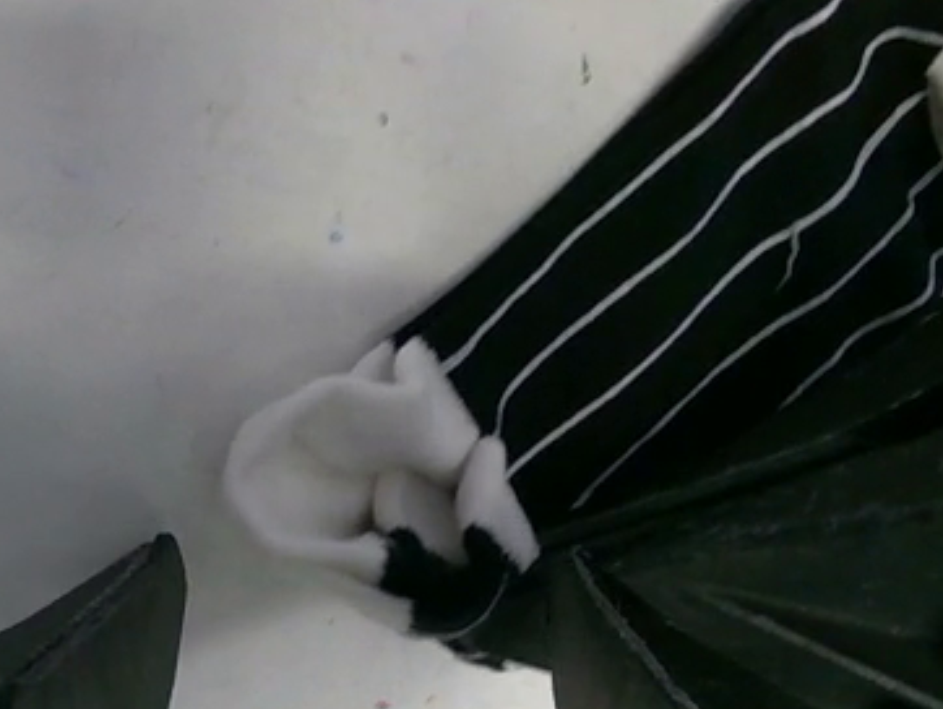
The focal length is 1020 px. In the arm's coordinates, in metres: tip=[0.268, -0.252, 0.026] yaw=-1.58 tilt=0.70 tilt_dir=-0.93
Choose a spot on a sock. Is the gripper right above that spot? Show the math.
Sock: pixel (774, 217)
Going straight down, the gripper lands at: (362, 568)
Error right in the image ≈ 0.088 m
Error up in the image ≈ 0.038 m
Image right, in the arm's axes = (cos(yaw), sin(yaw)) = (cos(-1.58), sin(-1.58)) = (-0.009, -1.000)
Image up, in the arm's axes = (-sin(yaw), cos(yaw)) = (1.000, -0.009)
Move = error right * image right + error up * image up = 0.088 * (-0.009, -1.000) + 0.038 * (1.000, -0.009) = (0.037, -0.088) m
Target = tip + move = (0.268, -0.252) + (0.037, -0.088) = (0.305, -0.340) m
Distance to move = sqrt(0.037^2 + (-0.088)^2) = 0.095 m
Lined up (within 0.02 m)? 0.095 >= 0.02, so no
